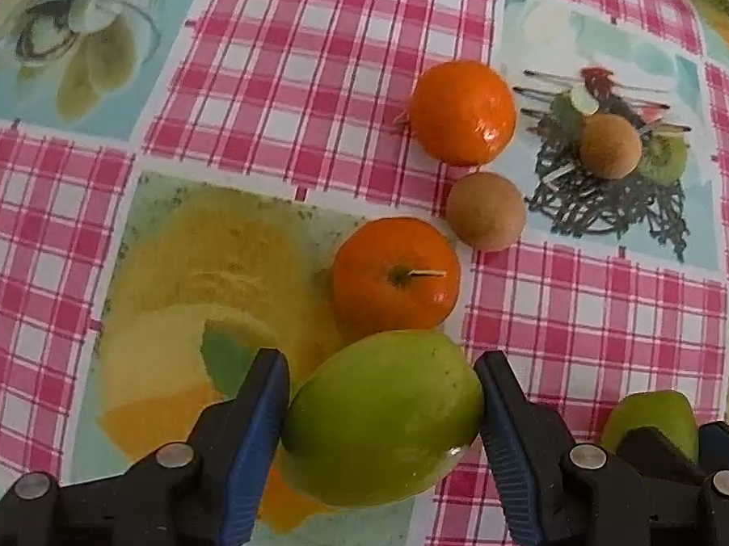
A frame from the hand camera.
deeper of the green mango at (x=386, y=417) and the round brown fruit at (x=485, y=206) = The round brown fruit.
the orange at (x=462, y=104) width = 0.036 m.
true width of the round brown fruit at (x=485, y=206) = 0.027 m.
